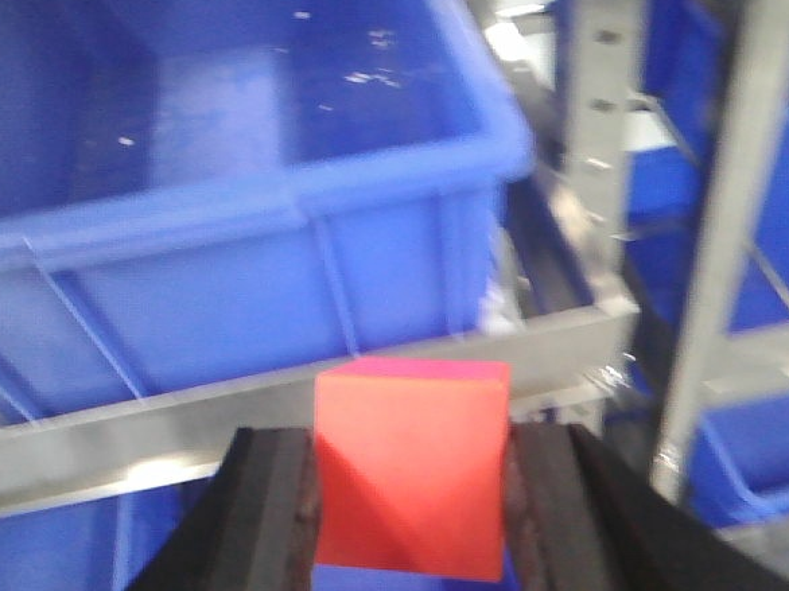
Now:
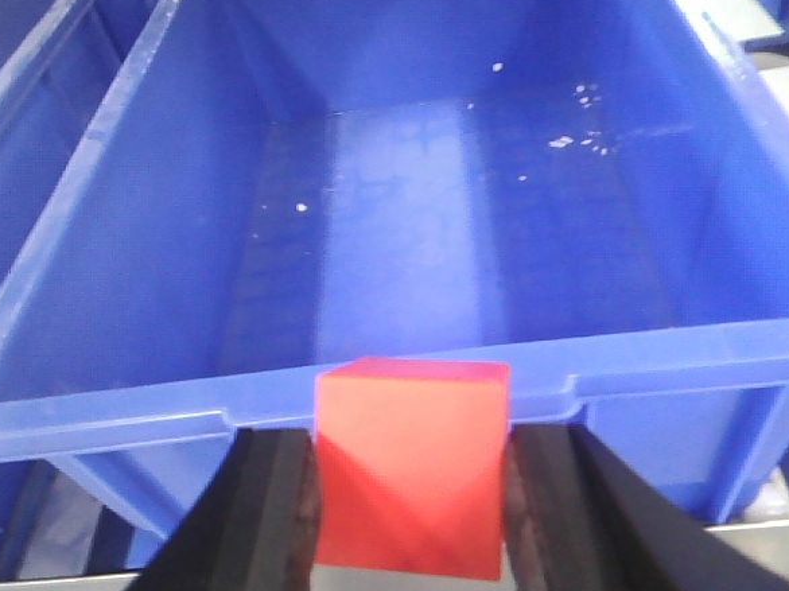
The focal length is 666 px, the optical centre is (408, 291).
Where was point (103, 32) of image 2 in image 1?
out of view
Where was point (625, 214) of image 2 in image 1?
[406, 131]
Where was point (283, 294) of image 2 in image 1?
hidden
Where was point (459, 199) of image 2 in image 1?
[271, 127]
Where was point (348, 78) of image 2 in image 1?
[165, 26]
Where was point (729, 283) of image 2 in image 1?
hidden
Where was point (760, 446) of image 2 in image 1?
[455, 256]
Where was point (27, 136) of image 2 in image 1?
out of view
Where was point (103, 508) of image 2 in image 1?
out of view
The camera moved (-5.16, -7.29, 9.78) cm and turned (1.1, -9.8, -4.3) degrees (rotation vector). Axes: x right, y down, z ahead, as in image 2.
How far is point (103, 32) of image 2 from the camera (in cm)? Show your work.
In image 1: out of view, so can't triangulate
Depth ≈ 58.2 cm
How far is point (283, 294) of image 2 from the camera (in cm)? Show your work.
In image 1: hidden, so can't triangulate
Depth ≈ 51.4 cm
